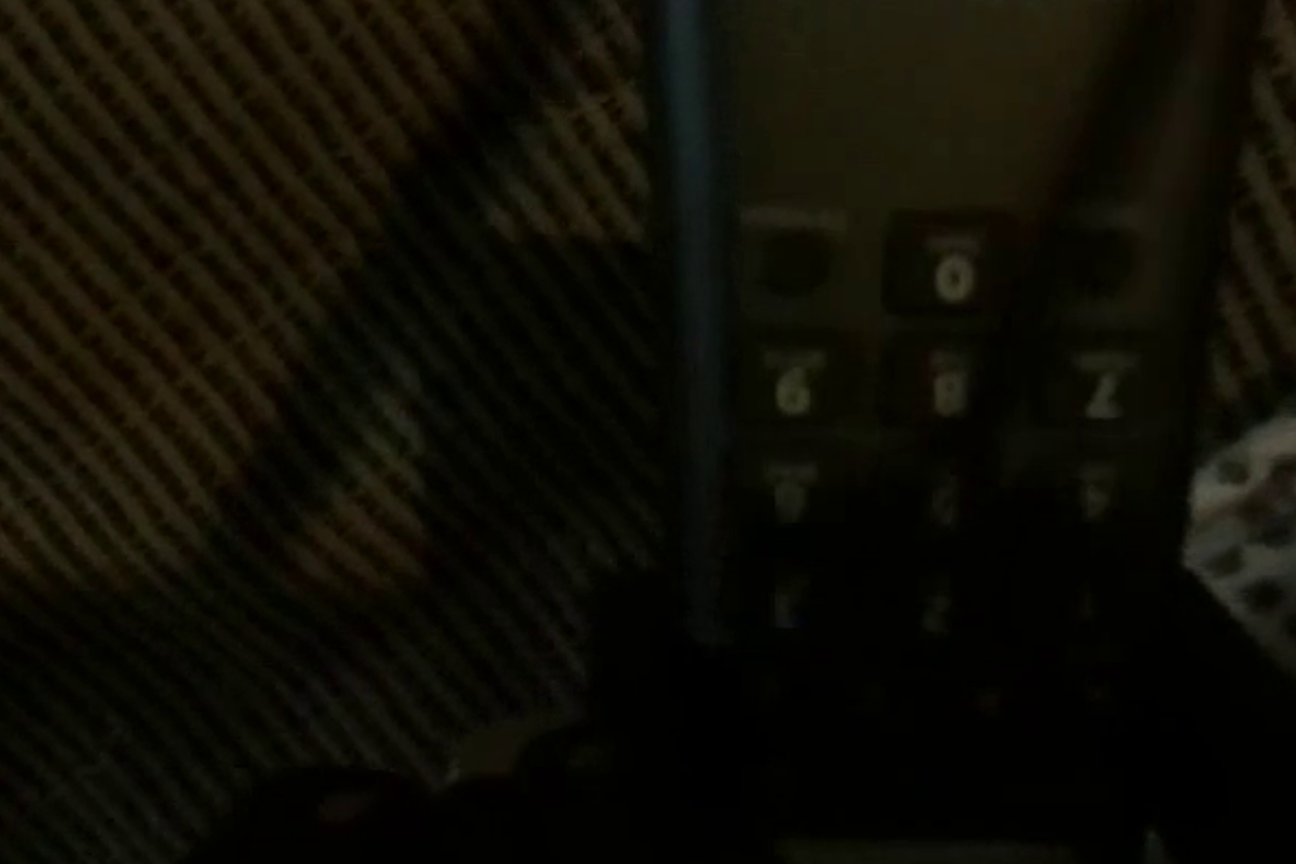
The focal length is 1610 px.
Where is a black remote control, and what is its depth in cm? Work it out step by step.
Position in the image: (944, 145)
Opposite edges: (676, 314), (1212, 307)
Apparent size = √((1212 - 676)² + (314 - 307)²) = 536 px
True size ≈ 4.5 cm
Depth = focal length × true size / apparent size = 1610 × 4.5 / 536 = 13.5 cm
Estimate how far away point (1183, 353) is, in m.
0.136
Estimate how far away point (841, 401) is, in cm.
13.6
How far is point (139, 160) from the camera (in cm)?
22.4
